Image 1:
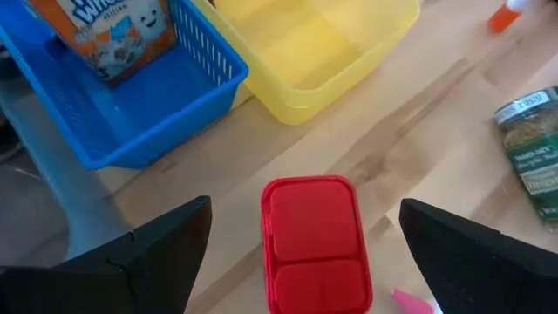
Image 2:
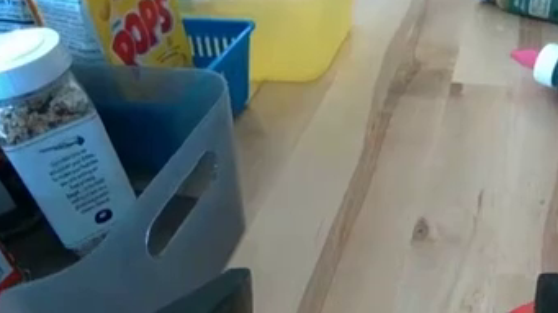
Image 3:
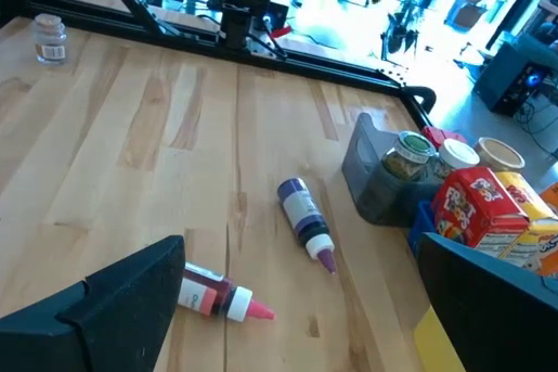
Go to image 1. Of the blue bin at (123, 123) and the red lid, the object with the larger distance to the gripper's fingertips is the blue bin.
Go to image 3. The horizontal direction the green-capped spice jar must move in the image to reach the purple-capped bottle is left.
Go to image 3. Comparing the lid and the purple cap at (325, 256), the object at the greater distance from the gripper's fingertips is the lid.
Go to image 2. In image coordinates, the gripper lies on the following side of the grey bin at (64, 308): right.
